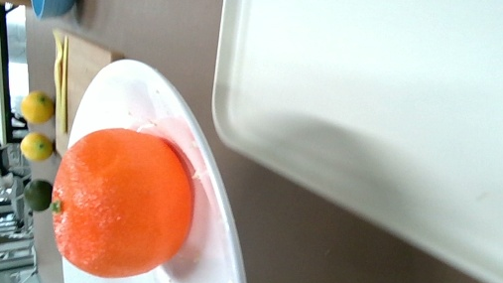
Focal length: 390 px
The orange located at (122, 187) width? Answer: 6.6cm, roughly.
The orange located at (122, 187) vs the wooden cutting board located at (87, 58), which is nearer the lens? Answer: The orange, by the look of it.
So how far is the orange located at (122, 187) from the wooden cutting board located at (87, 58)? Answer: It comes to 48.4cm.
